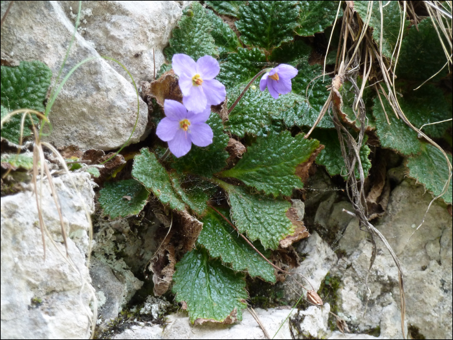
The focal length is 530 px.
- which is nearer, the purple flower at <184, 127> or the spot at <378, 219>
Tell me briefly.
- Looks like the purple flower at <184, 127>.
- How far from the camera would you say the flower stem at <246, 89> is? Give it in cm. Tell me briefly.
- 30.4 centimetres from the camera.
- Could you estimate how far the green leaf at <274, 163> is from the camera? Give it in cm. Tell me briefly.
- That's 31.4 centimetres.
